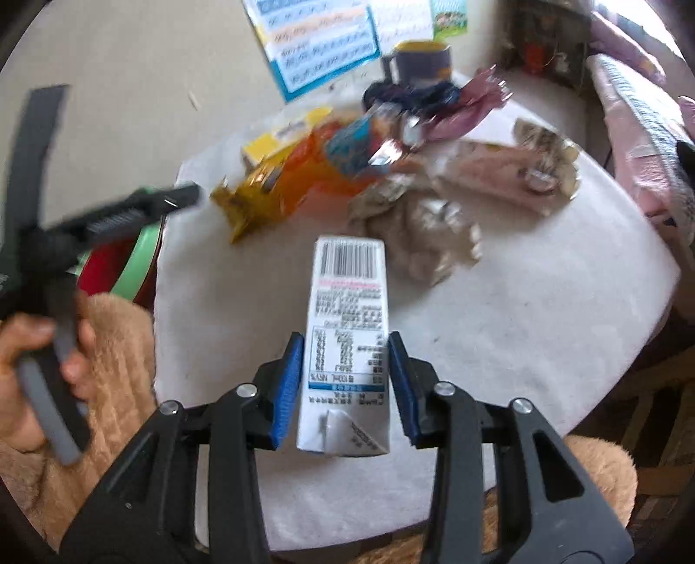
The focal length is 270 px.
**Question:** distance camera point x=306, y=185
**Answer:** 20.9 centimetres.

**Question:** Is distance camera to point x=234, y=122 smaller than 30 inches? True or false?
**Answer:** True.

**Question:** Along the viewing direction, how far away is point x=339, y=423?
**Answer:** 8.2 centimetres.

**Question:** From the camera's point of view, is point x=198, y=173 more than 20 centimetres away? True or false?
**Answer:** True.

